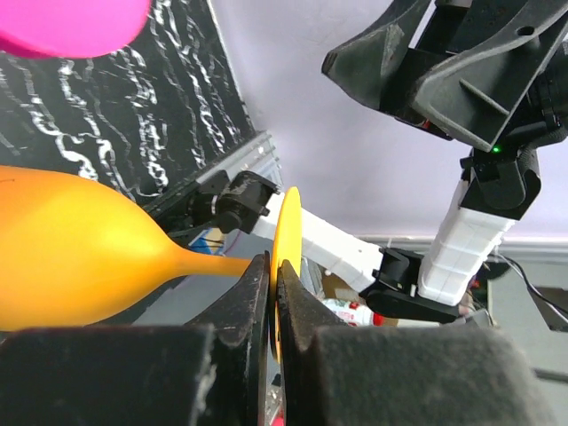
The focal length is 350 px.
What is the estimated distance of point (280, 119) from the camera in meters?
0.755

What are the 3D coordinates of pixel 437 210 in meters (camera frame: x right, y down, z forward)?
(0.330, -0.010, 0.717)

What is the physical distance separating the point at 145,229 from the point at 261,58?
62.5cm

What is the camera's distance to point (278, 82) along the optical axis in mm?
708

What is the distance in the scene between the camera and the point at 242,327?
7.1 cm

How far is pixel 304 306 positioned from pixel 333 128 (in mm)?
665

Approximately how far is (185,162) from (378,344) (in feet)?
1.919

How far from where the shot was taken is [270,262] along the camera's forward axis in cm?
13.3

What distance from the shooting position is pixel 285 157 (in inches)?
31.76

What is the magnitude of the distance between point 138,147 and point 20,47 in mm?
451

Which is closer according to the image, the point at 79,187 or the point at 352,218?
the point at 79,187

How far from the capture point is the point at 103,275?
0.475 feet

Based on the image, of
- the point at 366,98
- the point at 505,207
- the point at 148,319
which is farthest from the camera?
the point at 148,319

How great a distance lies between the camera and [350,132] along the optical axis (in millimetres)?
702

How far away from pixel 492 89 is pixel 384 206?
0.571 metres

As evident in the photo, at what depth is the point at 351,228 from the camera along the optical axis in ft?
2.748

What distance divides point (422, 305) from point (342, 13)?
0.490 meters

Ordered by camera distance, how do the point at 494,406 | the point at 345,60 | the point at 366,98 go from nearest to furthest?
the point at 494,406 < the point at 345,60 < the point at 366,98

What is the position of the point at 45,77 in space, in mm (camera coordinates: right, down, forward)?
(-270, -160, 399)

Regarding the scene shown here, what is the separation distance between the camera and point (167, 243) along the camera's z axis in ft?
0.532

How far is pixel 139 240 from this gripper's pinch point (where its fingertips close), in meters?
0.060

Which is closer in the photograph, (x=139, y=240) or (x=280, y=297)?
(x=280, y=297)

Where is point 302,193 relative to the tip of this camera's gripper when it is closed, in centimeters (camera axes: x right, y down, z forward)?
(6.1, -7.1, 69.6)

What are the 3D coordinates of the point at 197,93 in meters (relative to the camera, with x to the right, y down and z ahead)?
(-0.141, -0.215, 0.611)

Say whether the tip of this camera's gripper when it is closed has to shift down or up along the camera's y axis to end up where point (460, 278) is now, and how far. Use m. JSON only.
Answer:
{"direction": "down", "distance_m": 0.060}

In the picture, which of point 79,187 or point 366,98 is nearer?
point 79,187

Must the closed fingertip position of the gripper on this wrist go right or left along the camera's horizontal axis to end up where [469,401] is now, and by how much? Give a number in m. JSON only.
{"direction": "right", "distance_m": 0.018}
